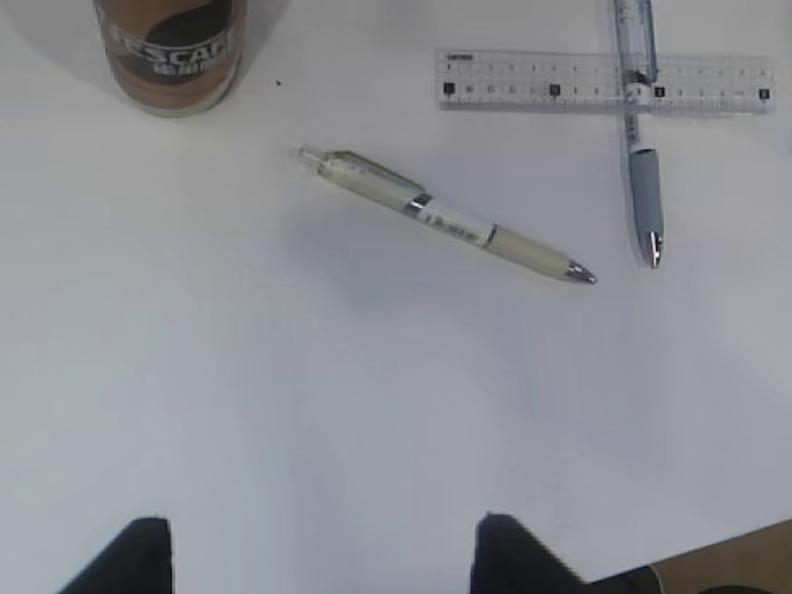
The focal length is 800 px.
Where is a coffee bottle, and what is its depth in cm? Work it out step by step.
Location: (172, 49)
Edges: (109, 58), (239, 58)
Size in the image = 239 − 109 = 130 px
True size ≈ 5.1 cm
Distance from the camera = focal length × true size / size in the image = 800 × 5.1 / 130 = 31.4 cm
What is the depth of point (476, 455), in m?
0.360
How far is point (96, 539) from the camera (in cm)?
33.5
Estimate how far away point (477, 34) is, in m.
0.383
